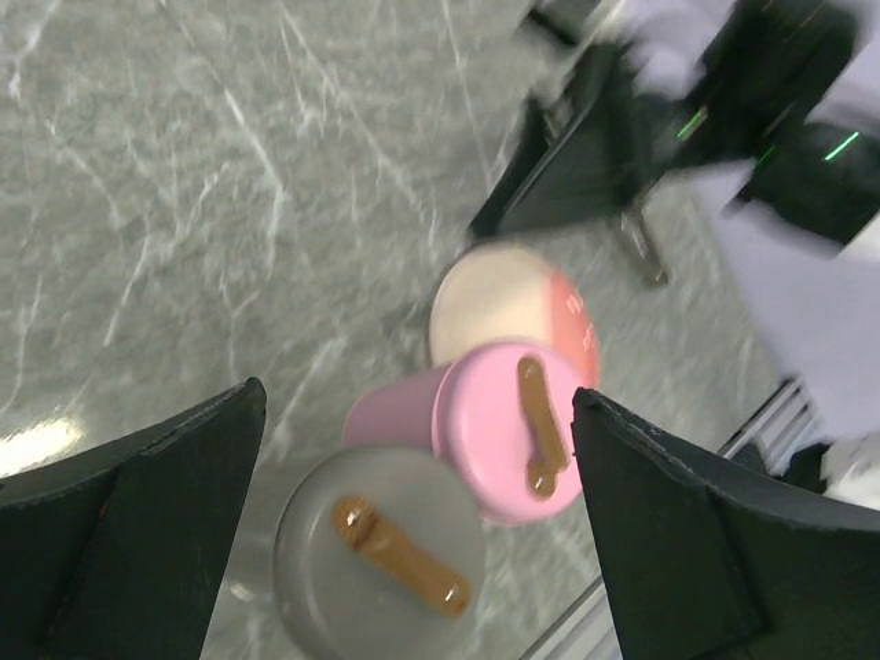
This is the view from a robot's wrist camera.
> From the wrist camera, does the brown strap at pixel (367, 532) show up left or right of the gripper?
left
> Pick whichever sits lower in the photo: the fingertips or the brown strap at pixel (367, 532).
the brown strap at pixel (367, 532)
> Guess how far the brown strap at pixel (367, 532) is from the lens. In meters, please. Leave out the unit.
0.235
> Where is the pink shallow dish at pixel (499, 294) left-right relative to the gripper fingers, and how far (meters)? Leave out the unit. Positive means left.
-0.063
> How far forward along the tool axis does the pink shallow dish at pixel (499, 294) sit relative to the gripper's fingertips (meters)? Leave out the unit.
0.289
